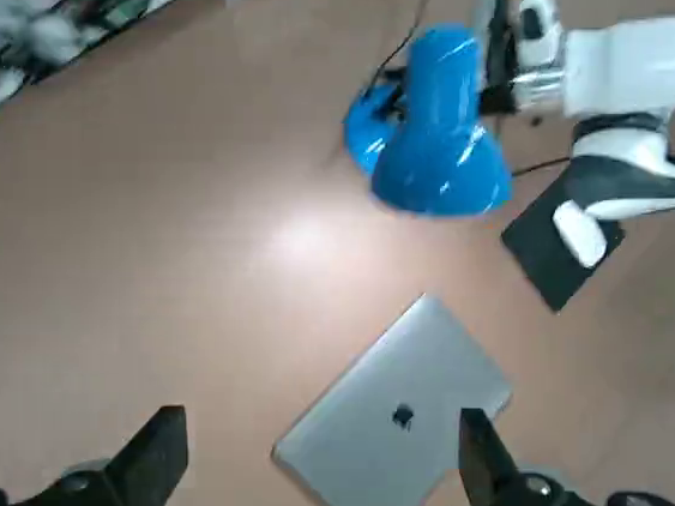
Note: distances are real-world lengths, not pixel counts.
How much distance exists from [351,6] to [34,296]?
1.816ft

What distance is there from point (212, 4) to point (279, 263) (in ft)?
1.13

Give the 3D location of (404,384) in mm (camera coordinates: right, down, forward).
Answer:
(94, 184, 647)

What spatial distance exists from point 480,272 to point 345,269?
0.21 m

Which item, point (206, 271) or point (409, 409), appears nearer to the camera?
point (206, 271)

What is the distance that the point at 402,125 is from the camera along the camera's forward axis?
378mm

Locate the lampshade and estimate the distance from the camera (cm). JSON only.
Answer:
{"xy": [441, 132], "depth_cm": 34.6}

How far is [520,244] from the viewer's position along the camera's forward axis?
71.7 centimetres

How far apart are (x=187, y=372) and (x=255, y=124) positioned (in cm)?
32.7

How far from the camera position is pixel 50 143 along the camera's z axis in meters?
0.55

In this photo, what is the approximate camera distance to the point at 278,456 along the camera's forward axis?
1.962 feet

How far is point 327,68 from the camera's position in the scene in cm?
64.5

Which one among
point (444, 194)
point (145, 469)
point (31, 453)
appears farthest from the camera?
point (31, 453)

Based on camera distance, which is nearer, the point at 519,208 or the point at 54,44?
the point at 54,44

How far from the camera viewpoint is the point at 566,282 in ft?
2.42

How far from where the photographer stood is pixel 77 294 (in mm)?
546

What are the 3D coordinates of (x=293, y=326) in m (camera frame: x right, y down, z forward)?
(-0.058, 0.097, 0.614)

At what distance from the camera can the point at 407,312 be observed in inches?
25.73
